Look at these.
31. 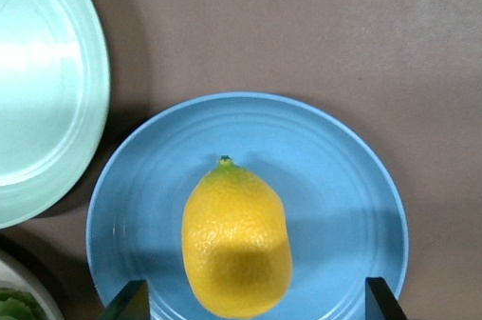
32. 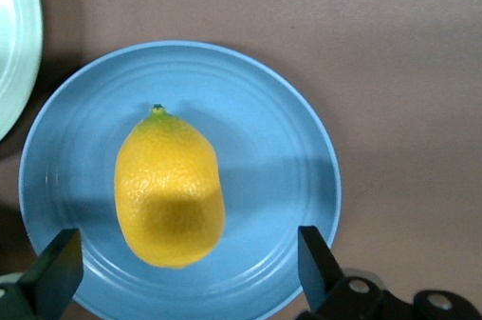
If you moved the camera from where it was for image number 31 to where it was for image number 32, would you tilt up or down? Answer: down
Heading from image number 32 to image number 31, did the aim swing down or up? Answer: up
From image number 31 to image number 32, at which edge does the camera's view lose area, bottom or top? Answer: top
